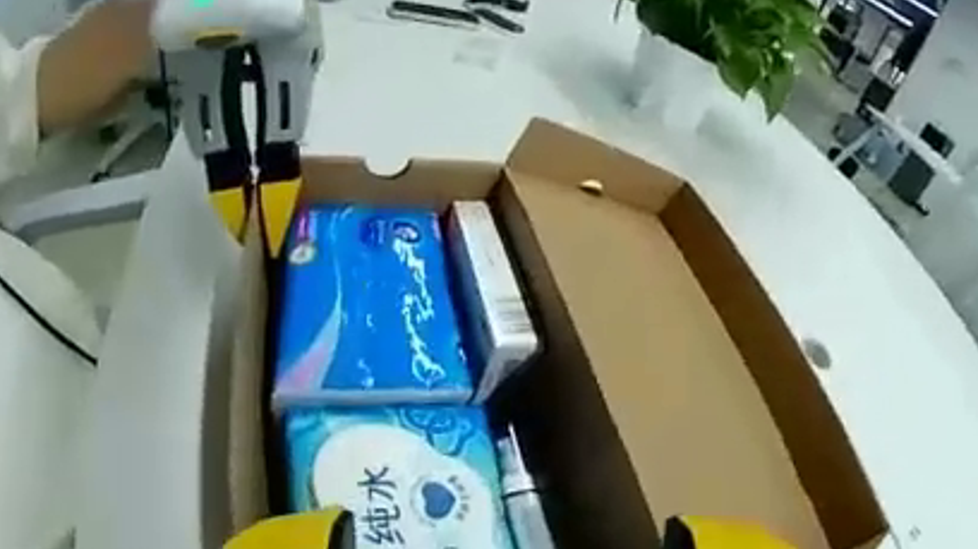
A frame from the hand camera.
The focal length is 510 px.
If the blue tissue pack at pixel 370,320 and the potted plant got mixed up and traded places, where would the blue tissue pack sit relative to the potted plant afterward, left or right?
right
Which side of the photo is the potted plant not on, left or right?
left
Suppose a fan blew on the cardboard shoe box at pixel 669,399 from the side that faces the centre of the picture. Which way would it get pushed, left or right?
right
